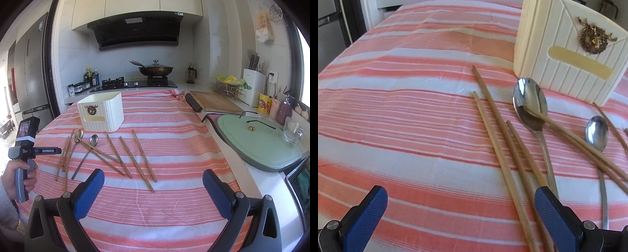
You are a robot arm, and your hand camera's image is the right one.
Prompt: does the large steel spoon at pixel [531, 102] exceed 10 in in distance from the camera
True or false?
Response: False

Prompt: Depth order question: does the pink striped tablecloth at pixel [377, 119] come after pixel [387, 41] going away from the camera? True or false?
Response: False

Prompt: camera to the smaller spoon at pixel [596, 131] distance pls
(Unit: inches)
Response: Roughly 6.5 in from the viewpoint.

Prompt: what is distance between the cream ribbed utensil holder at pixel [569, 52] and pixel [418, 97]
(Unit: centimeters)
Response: Looks like 19.0 cm.

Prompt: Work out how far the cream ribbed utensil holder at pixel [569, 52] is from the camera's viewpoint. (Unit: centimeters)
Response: 17.5 cm from the camera.

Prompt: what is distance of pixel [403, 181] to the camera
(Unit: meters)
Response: The depth is 0.132 m.

